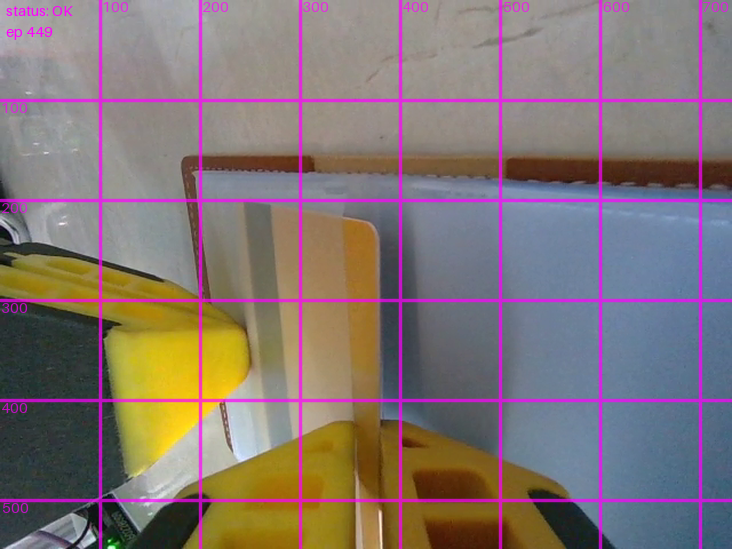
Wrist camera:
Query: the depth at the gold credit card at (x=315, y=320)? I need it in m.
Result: About 0.098 m.
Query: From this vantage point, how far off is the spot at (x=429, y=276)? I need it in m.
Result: About 0.082 m.
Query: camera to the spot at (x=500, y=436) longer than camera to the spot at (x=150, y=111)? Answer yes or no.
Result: No.
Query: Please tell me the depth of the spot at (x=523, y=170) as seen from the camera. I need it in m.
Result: About 0.068 m.
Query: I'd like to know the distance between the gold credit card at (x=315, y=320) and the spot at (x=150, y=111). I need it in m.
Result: About 0.095 m.
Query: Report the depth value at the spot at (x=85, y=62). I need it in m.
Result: About 0.166 m.
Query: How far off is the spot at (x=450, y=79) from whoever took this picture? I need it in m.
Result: About 0.072 m.
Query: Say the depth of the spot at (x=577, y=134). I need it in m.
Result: About 0.062 m.
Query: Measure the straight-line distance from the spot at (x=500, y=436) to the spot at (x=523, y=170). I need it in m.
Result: About 0.047 m.
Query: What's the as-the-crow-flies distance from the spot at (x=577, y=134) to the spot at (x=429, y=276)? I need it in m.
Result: About 0.033 m.
